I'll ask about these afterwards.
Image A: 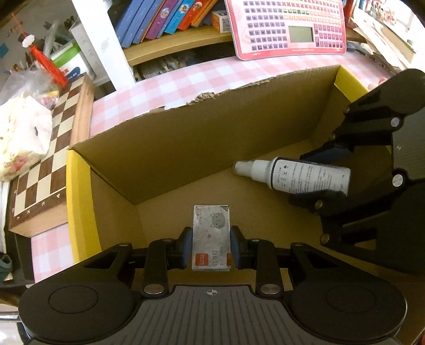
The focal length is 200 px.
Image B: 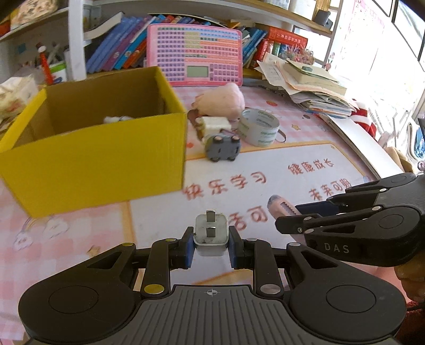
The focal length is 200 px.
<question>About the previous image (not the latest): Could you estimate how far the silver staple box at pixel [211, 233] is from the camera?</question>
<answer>~0.146 metres</answer>
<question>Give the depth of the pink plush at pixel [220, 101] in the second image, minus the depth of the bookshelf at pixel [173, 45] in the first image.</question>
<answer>0.083 metres</answer>
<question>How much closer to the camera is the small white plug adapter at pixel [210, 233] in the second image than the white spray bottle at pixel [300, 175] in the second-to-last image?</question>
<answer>0.022 metres</answer>
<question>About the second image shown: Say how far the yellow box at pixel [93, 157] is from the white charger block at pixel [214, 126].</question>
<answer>~0.236 metres</answer>
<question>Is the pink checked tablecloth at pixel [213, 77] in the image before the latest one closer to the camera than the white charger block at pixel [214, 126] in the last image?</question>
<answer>yes</answer>
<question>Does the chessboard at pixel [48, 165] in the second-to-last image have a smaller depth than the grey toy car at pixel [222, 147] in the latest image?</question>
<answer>yes</answer>
